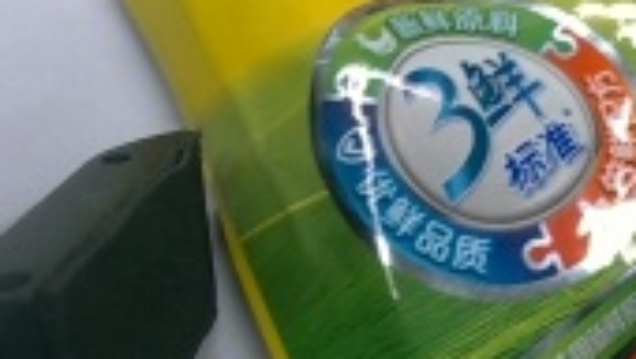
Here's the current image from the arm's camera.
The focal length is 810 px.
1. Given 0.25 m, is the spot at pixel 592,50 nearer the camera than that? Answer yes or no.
Yes.
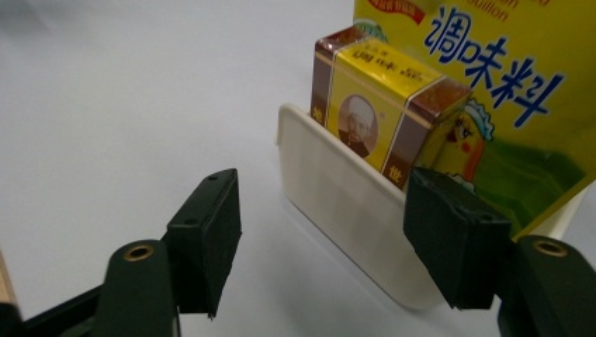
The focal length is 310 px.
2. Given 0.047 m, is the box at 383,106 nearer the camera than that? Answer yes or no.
No.
